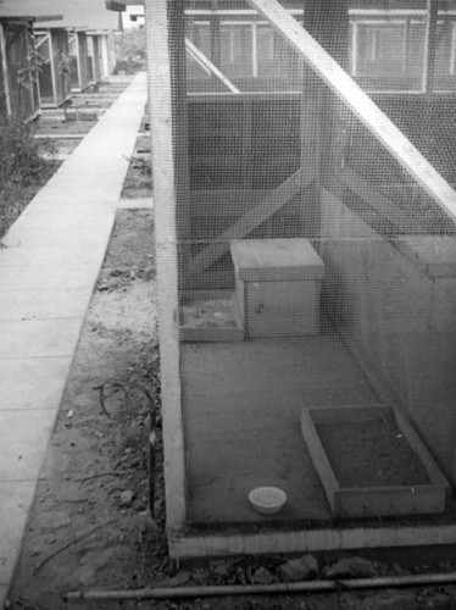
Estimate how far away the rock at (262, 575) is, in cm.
323.3
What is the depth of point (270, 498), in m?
3.47
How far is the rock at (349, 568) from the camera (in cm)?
329.1
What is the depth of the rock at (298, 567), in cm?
326.8
